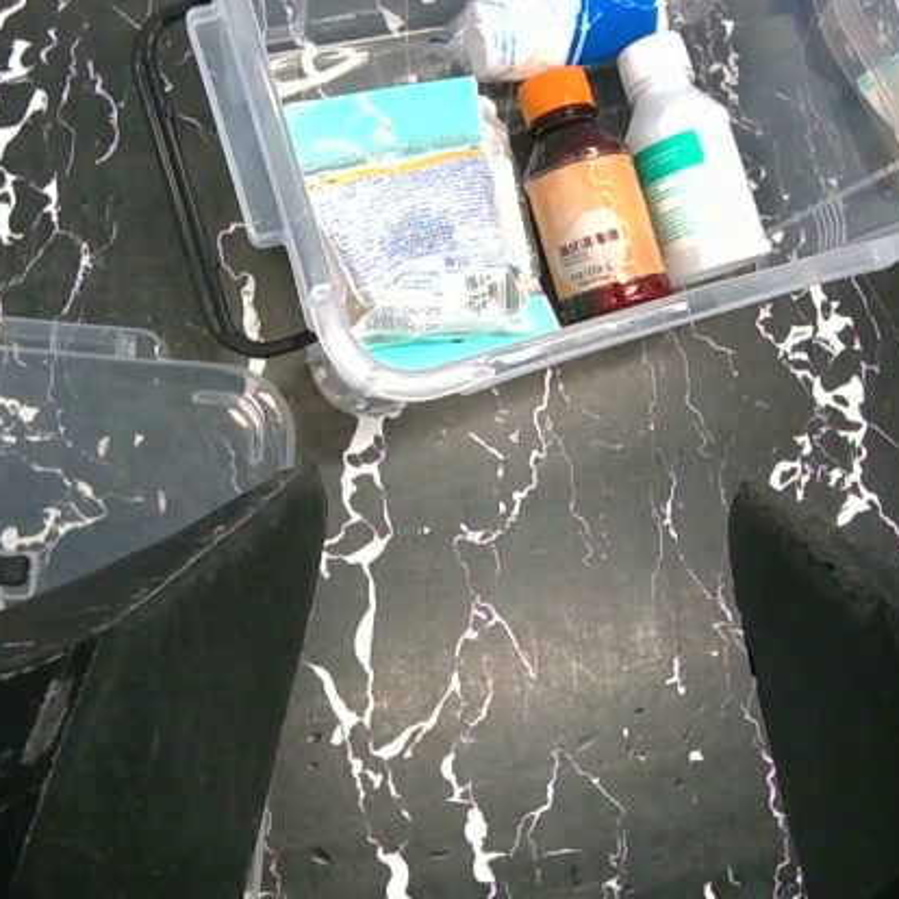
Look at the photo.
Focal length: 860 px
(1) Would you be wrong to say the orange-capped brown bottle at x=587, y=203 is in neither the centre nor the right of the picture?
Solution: Yes.
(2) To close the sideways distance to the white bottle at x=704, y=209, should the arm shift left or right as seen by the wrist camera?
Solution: Right.
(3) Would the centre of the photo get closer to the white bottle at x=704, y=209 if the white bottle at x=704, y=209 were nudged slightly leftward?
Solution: Yes.
